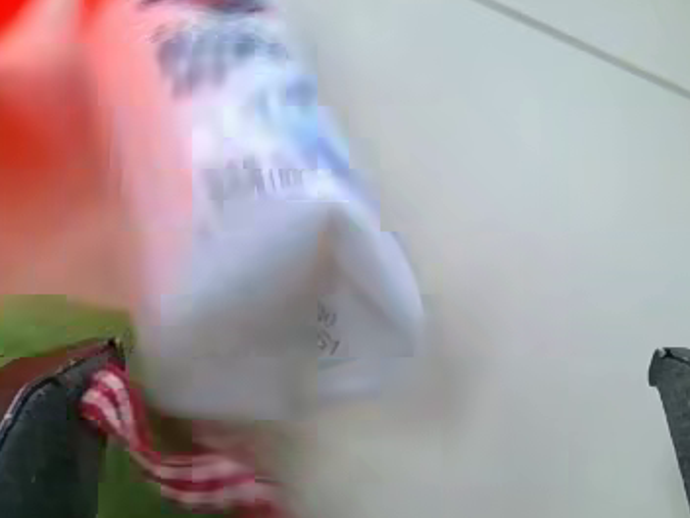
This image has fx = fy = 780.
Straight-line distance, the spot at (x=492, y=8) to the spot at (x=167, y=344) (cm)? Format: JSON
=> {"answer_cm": 17.8}
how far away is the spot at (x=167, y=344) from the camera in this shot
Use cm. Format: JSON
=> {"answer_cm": 9.7}
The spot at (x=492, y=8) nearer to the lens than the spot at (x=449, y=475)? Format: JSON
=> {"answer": false}
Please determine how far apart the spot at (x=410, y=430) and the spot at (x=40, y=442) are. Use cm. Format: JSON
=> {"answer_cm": 6.6}
